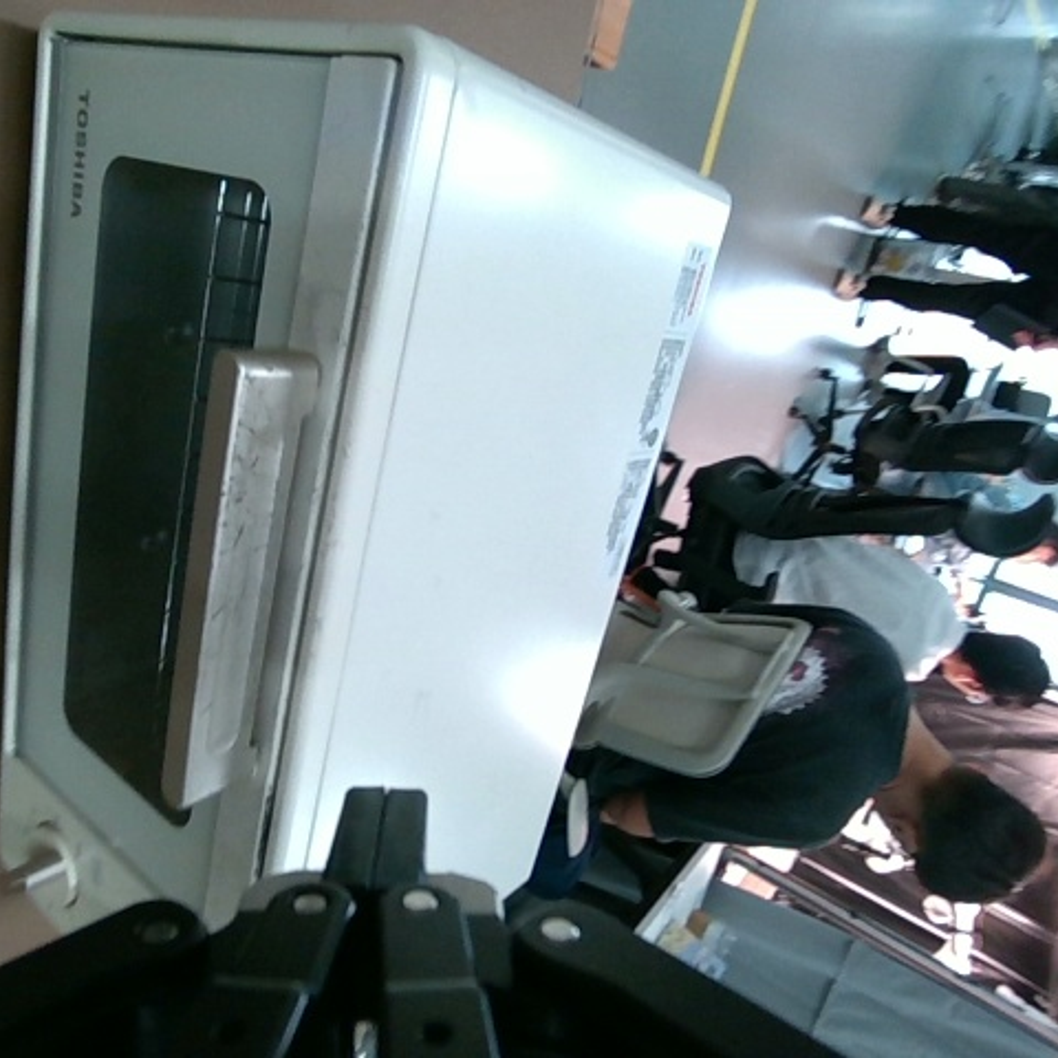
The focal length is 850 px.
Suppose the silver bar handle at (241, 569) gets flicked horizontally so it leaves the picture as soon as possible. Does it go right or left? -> left
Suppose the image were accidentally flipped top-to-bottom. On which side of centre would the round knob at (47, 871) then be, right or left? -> left
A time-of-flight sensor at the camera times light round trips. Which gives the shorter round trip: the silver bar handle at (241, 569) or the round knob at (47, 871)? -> the silver bar handle
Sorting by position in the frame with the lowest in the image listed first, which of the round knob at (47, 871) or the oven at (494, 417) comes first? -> the round knob
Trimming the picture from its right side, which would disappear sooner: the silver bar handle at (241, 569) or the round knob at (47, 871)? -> the silver bar handle
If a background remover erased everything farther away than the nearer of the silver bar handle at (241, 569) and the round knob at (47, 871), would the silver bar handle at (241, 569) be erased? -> no
